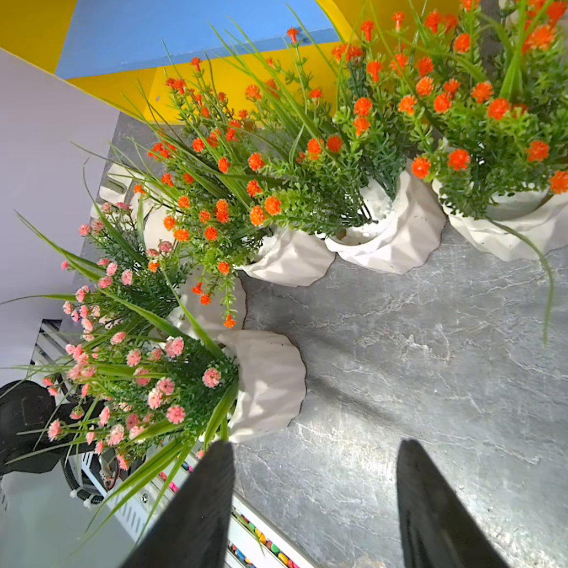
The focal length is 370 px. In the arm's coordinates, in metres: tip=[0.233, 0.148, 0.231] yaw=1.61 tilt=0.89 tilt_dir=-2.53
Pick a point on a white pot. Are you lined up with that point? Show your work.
White pot: pixel (552, 222)
Spot straight below the gripper: (481, 395)
Offset right in the image ≈ 0.059 m
Offset up in the image ≈ 0.095 m
Image right, in the arm's axes = (cos(yaw), sin(yaw)) = (cos(1.61), sin(1.61)) = (-0.039, 0.999)
Image up, in the arm's axes = (-sin(yaw), cos(yaw)) = (-0.999, -0.039)
Move = offset right * image right + offset up * image up = 0.059 * (-0.039, 0.999) + 0.095 * (-0.999, -0.039) = (-0.097, 0.055) m
Goal = tip + move = (0.233, 0.148) + (-0.097, 0.055) = (0.136, 0.203) m
Distance to move = sqrt((-0.097)^2 + 0.055^2) = 0.112 m
Lined up (within 0.02 m)? 0.112 >= 0.02, so no
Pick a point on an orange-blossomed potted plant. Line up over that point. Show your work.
Orange-blossomed potted plant: pixel (343, 146)
Spot straight below the gripper: (481, 395)
Offset right in the image ≈ -0.030 m
Offset up in the image ≈ 0.126 m
Image right, in the arm's axes = (cos(yaw), sin(yaw)) = (cos(1.61), sin(1.61)) = (-0.039, 0.999)
Image up, in the arm's axes = (-sin(yaw), cos(yaw)) = (-0.999, -0.039)
Move = offset right * image right + offset up * image up = -0.030 * (-0.039, 0.999) + 0.126 * (-0.999, -0.039) = (-0.125, -0.035) m
Goal = tip + move = (0.233, 0.148) + (-0.125, -0.035) = (0.108, 0.113) m
Distance to move = sqrt((-0.125)^2 + (-0.035)^2) = 0.130 m
Lined up to begin with (within 0.02 m)? 0.130 >= 0.02, so no
